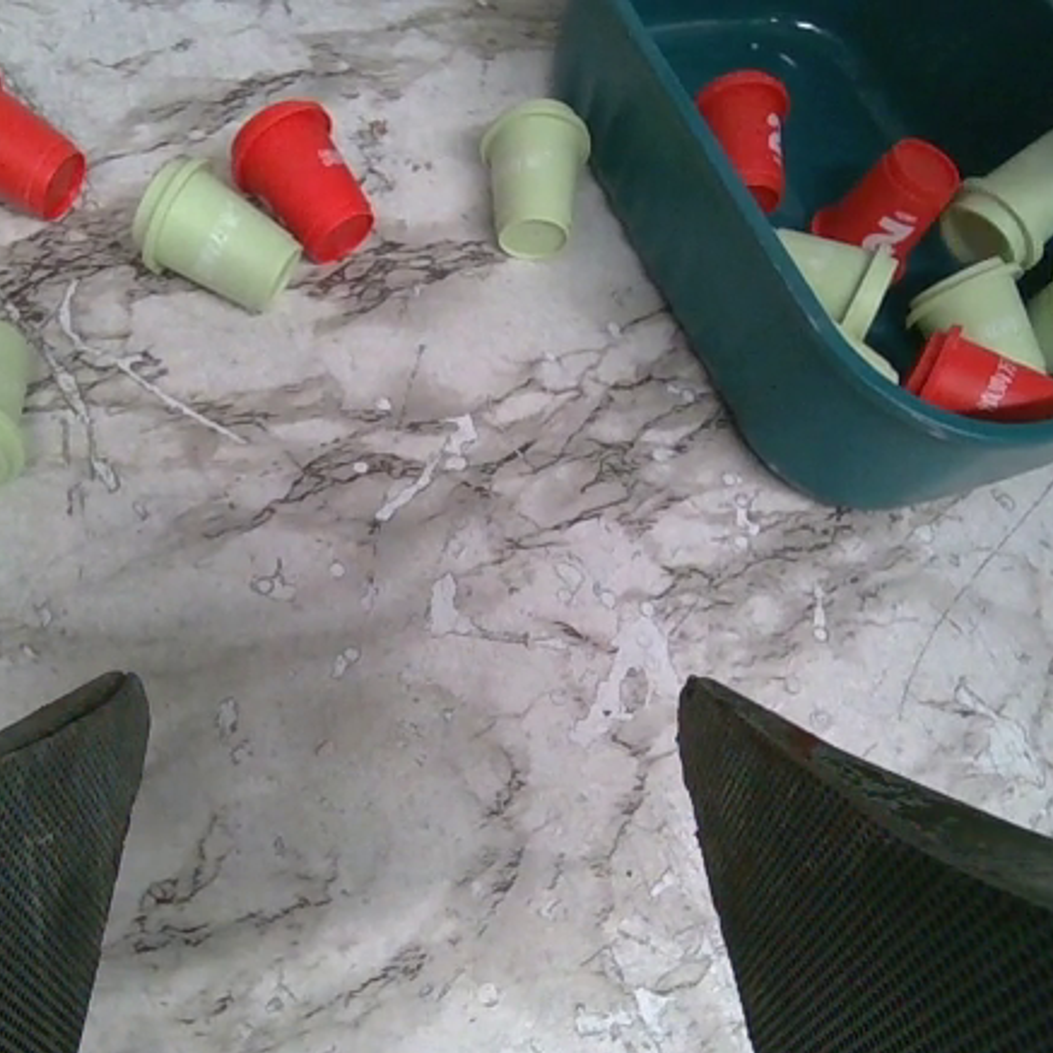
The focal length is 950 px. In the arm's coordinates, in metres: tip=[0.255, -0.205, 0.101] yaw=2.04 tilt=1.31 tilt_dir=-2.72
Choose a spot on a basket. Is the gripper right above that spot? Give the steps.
Basket: at (781, 365)
Going straight down, the gripper lands at: (329, 816)
Gap right in the picture ≈ 0.119 m
Gap up in the picture ≈ 0.119 m
Picture right, in the arm's axes = (cos(yaw), sin(yaw)) = (cos(2.04), sin(2.04)) = (-0.452, 0.892)
Picture up, in the arm's axes = (-sin(yaw), cos(yaw)) = (-0.892, -0.452)
Move = gap right × picture right + gap up × picture up = 0.119 × (-0.452, 0.892) + 0.119 × (-0.892, -0.452) = (-0.160, 0.052) m
Goal = tip + move = (0.255, -0.205) + (-0.160, 0.052) = (0.095, -0.153) m
Length of the move = √((-0.160)² + 0.052²) = 0.168 m
Lined up (within 0.02 m)? 0.168 ≥ 0.02, so no
